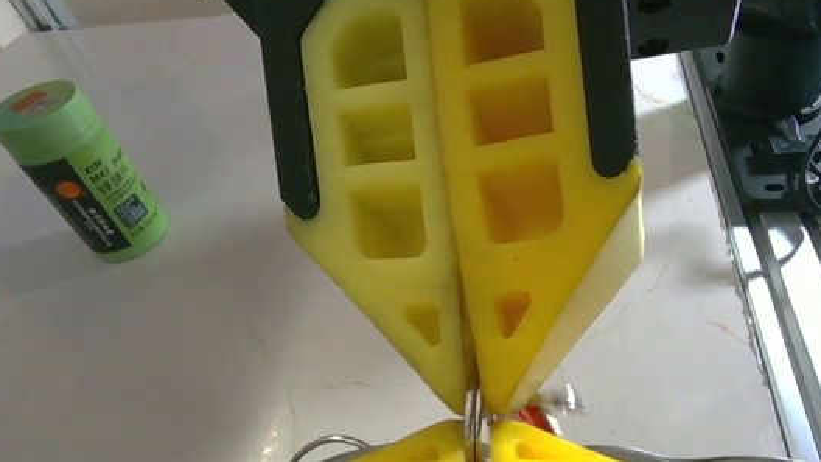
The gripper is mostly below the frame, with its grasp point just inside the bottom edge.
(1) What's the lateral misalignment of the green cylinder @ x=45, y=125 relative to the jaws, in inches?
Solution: 9.1 inches to the left, approximately.
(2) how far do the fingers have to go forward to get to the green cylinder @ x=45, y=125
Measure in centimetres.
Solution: Roughly 24.6 centimetres.
